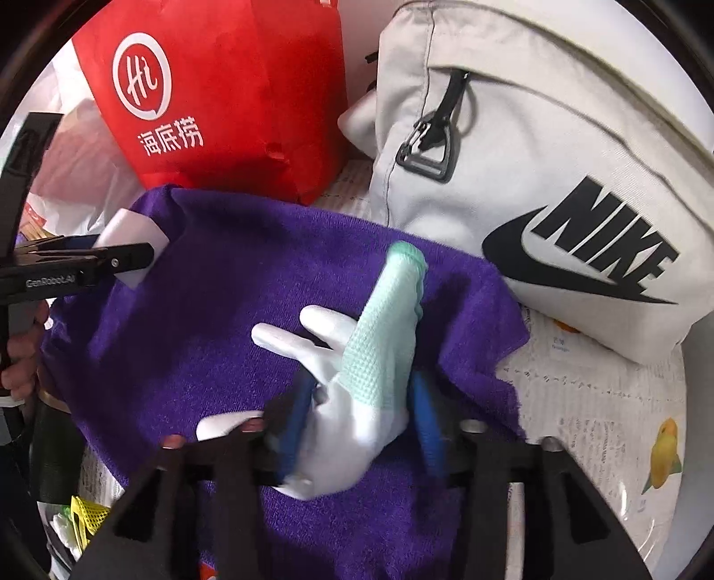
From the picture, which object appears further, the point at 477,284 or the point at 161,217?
the point at 161,217

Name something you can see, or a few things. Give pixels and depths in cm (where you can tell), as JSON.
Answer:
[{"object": "grey Nike bag", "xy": [536, 156], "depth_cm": 9.6}, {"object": "fruit-print tablecloth", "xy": [603, 411]}]

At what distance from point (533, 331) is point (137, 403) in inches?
11.12

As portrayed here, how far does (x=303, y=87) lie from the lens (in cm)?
14.1

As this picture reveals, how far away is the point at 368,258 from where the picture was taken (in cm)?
16.2

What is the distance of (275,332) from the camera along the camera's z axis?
0.140 m

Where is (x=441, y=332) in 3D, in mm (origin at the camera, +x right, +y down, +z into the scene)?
(41, 15, 141)

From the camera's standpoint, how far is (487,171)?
4.45 inches

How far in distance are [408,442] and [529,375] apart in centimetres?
8.6

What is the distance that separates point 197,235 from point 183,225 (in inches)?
0.99

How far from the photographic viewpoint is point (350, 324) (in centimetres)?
14.1

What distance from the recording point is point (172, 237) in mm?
209

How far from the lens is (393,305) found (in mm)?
105

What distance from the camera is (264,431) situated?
0.074 m

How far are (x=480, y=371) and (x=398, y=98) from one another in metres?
0.159

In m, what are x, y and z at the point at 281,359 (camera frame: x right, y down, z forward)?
(-0.047, 0.033, 0.154)

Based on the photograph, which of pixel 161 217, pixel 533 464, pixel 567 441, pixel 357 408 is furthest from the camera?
pixel 161 217

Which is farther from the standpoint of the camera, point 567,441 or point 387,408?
point 567,441
